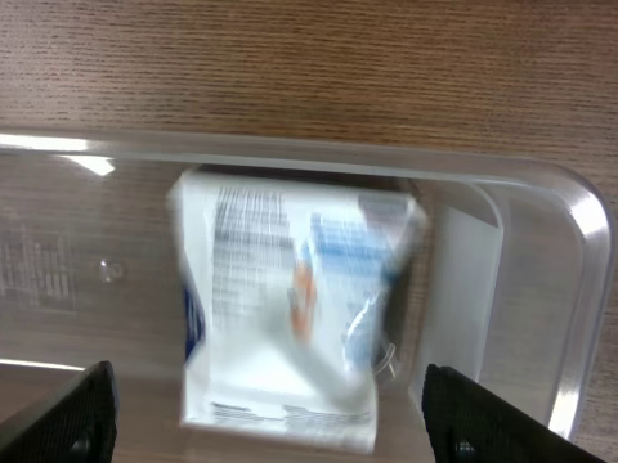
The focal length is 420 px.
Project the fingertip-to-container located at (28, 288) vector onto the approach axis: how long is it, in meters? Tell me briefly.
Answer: It's 0.105m.
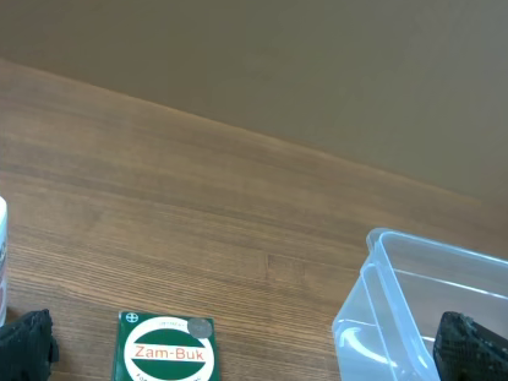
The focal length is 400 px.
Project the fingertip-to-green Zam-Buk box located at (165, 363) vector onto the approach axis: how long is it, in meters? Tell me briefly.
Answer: It's 0.097m.
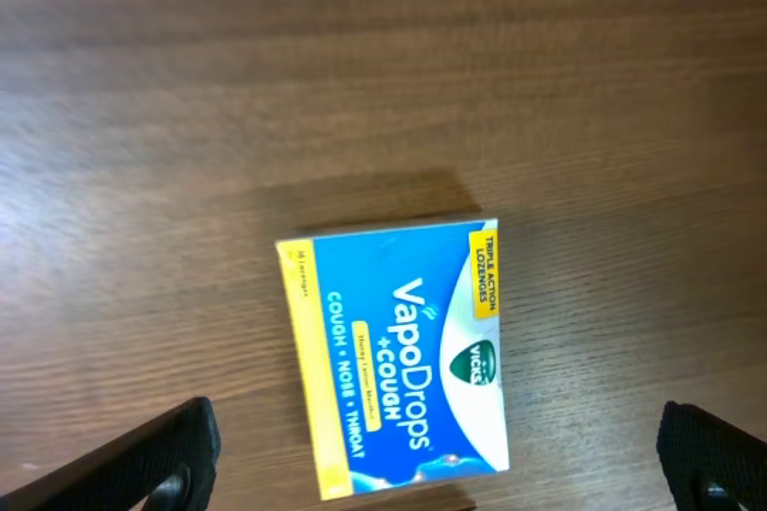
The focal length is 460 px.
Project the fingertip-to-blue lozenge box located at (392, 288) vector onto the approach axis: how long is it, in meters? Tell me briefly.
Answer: It's 0.080m.
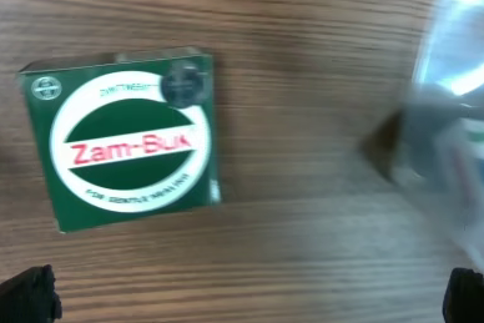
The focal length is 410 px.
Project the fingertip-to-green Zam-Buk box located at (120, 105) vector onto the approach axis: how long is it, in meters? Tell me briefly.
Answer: It's 0.064m.
